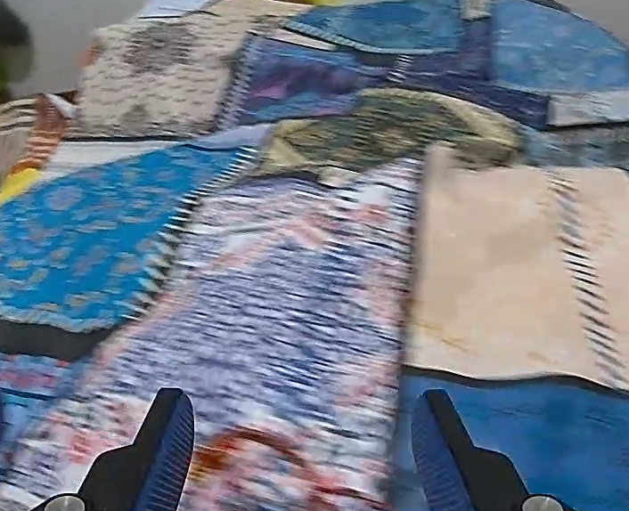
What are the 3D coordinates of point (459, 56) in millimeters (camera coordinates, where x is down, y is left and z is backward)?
(-269, -196, -693)

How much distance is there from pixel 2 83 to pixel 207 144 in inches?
61.48

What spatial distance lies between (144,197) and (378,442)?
304 millimetres

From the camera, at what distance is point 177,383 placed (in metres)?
0.236

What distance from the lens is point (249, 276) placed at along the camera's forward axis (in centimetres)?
29.5

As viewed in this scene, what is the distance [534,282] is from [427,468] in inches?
8.46

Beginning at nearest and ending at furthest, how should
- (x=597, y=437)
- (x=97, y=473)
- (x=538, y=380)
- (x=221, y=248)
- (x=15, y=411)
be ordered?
(x=97, y=473) → (x=597, y=437) → (x=538, y=380) → (x=15, y=411) → (x=221, y=248)

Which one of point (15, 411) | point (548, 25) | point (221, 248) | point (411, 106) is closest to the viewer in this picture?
point (15, 411)

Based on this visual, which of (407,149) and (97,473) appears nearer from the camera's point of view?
(97,473)

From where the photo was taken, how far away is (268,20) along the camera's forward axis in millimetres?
742

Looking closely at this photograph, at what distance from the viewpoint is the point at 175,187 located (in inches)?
17.72

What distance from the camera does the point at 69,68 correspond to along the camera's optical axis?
1658mm

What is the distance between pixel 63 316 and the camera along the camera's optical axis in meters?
0.346

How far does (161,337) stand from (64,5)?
65.78 inches

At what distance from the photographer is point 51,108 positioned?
1.036 metres

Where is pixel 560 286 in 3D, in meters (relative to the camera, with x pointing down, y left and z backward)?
(0.017, -0.139, -0.289)

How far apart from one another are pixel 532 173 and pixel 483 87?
0.258m

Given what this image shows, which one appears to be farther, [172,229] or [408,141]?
[408,141]

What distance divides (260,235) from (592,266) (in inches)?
8.27

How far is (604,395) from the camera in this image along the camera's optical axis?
0.708ft

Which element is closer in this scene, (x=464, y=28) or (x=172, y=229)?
(x=172, y=229)

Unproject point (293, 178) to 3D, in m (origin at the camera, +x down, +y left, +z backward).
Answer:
(-0.056, 0.015, -0.400)

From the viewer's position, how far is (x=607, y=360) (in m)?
0.238
